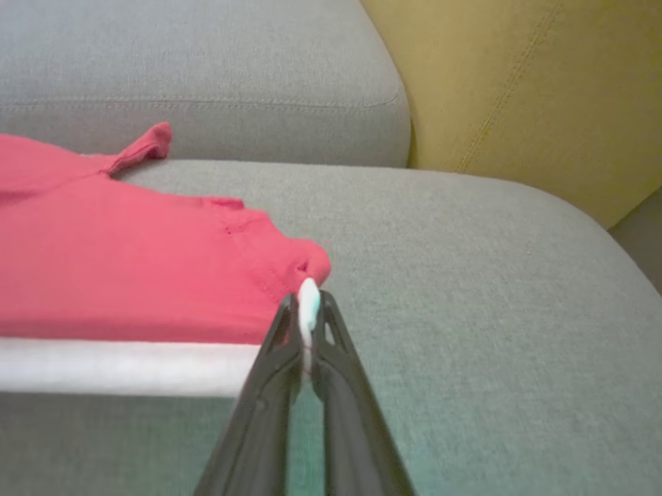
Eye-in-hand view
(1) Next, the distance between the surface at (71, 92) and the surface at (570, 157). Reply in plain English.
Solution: The distance is about 0.529 meters.
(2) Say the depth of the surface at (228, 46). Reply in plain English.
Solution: Approximately 0.388 meters.
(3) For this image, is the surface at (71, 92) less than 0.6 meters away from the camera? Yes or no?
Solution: yes
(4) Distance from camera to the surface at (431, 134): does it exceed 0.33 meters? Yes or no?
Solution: yes
